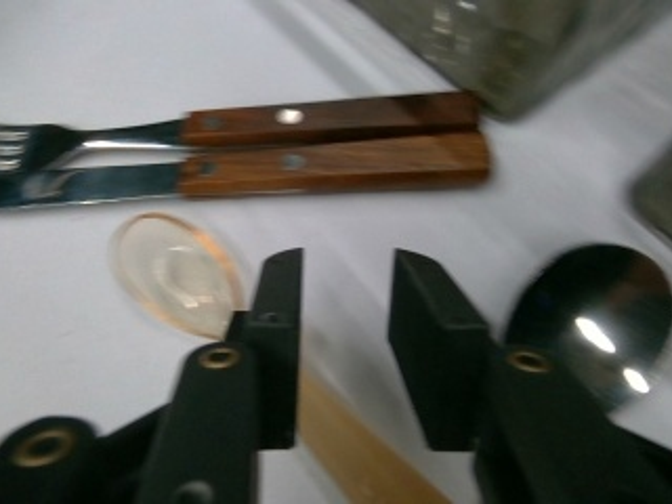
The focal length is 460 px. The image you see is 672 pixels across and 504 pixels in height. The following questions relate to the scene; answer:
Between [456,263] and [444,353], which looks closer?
[444,353]

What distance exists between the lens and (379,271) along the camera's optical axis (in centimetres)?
13.5

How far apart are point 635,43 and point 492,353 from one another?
156 millimetres

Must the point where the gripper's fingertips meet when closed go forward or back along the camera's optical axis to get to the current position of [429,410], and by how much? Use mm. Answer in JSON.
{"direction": "back", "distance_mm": 35}

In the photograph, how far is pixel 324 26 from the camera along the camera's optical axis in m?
0.18

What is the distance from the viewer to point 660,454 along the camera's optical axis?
2.41 inches

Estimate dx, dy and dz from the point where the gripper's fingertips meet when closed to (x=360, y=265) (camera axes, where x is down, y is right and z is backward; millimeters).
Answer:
(-2, 7, -24)

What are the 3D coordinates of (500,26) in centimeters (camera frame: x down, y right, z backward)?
(-6.4, 4.6, -13.1)

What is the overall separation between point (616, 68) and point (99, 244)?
0.608 feet

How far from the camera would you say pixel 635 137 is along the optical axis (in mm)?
154

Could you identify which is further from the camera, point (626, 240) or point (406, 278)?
point (626, 240)

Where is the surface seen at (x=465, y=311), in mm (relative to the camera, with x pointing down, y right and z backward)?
(10, 21, -76)

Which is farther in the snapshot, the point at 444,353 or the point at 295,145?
the point at 295,145

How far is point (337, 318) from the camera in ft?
0.43

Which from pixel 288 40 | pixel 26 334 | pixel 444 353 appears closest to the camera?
pixel 444 353

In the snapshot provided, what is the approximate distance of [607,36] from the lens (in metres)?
0.15

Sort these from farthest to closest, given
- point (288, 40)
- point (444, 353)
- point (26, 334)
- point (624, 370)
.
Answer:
1. point (288, 40)
2. point (26, 334)
3. point (624, 370)
4. point (444, 353)

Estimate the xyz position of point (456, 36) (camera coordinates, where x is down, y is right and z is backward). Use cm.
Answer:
(-6.8, 3.8, -14.6)

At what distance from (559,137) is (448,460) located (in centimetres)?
10.7

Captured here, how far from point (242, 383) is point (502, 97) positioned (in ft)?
0.42

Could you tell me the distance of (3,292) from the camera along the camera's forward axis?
5.39 inches

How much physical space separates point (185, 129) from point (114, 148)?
0.03 m

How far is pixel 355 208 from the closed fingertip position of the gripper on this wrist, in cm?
3.8

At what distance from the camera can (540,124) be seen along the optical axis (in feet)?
0.51

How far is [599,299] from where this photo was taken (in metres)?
0.11

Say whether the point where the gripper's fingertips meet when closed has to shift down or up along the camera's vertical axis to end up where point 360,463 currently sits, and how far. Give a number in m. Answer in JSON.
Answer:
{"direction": "down", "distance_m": 0.047}

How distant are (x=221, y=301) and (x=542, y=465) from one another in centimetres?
10.0
